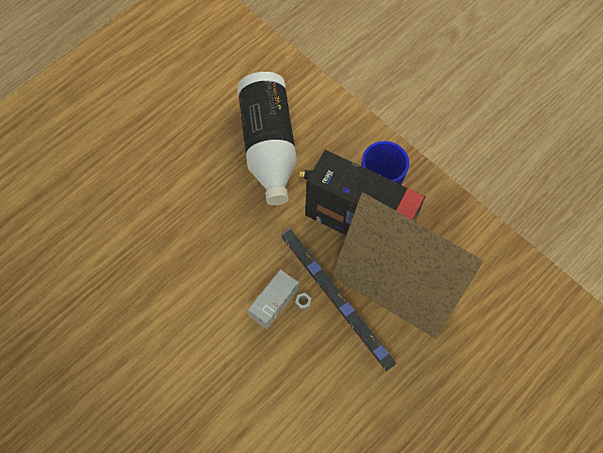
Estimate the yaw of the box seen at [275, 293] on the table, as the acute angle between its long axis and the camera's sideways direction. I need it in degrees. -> 53
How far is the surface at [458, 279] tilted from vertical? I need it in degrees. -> 17
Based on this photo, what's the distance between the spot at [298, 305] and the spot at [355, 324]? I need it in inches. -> 3.1
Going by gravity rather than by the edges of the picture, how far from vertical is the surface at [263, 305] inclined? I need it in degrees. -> 90
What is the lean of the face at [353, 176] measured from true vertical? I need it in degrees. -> 90
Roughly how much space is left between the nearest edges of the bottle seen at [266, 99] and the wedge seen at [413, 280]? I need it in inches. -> 4.0
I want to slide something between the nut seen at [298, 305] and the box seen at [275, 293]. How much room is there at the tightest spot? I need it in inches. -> 0.2
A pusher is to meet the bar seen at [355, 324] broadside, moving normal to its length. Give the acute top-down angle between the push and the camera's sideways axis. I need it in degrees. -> 38
